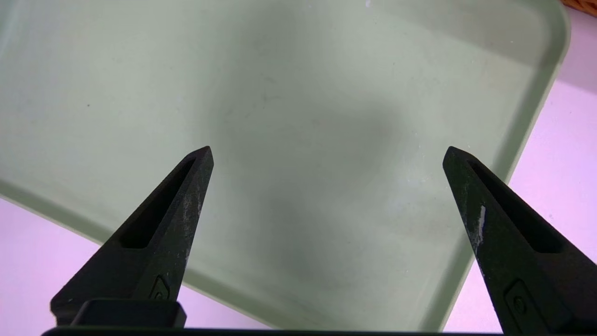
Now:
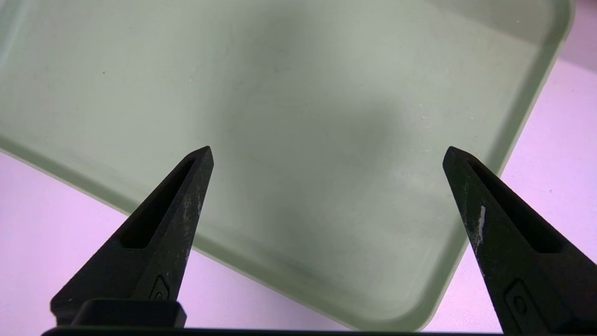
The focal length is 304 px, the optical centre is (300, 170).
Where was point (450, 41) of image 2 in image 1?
[443, 64]
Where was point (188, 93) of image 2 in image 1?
[175, 124]
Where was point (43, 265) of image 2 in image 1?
[34, 302]
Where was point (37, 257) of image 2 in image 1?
[27, 294]
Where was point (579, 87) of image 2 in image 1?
[579, 109]
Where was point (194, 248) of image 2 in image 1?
[185, 284]
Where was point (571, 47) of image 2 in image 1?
[569, 67]
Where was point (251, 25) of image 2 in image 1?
[237, 53]
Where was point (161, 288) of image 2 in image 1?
on the gripper
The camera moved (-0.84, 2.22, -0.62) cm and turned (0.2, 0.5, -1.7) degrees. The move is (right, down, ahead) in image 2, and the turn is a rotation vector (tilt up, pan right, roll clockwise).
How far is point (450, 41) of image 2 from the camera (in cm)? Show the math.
Match in image 1: (443, 64)
Lens distortion: small
Corrected for the turn = (443, 64) rotated by (-0.2, -0.5, 1.7) degrees = (443, 70)
Shift in y = 70 − 41 = 29 px
Pixels from centre = 70 − 170 = -100 px
Depth = (focal length × move down − pixels from centre × move ahead) ÷ shift = (304 × 2.22 − (-100) × (-0.62)) ÷ 29 = (674.88 − 62) ÷ 29 = 612.88 ÷ 29 = 21.1 cm
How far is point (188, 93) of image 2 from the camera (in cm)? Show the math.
Match in image 1: (175, 124)
Lens distortion: small
Corrected for the turn = (175, 124) rotated by (-0.2, -0.5, 1.7) degrees = (173, 121)
Shift in y = 121 − 93 = 28 px
Pixels from centre = 121 − 170 = -49 px
Depth = (focal length × move down − pixels from centre × move ahead) ÷ shift = (304 × 2.22 − (-49) × (-0.62)) ÷ 28 = (674.88 − 30.38) ÷ 28 = 644.5 ÷ 28 = 23.0 cm
